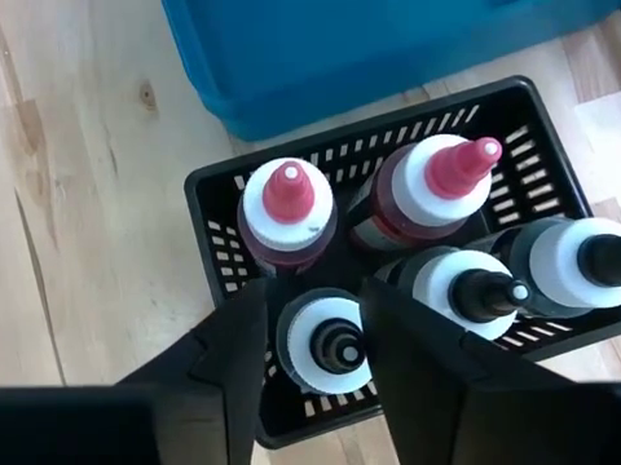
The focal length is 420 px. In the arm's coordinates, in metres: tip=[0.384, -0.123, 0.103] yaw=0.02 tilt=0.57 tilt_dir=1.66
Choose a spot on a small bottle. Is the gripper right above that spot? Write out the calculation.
Small bottle: at (423, 193)
Spot straight below the gripper: (321, 302)
Error right in the picture ≈ 0.031 m
Error up in the picture ≈ 0.032 m
Picture right, in the arm's axes = (cos(yaw), sin(yaw)) = (cos(0.02), sin(0.02)) = (1.000, 0.020)
Picture up, in the arm's axes = (-sin(yaw), cos(yaw)) = (-0.020, 1.000)
Move = error right · picture right + error up · picture up = 0.031 · (1.000, 0.020) + 0.032 · (-0.020, 1.000) = (0.030, 0.033) m
Target = tip + move = (0.384, -0.123) + (0.030, 0.033) = (0.414, -0.090) m
Distance to move = √(0.030² + 0.033²) = 0.045 m
Lined up (within 0.02 m)? 0.045 ≥ 0.02, so no
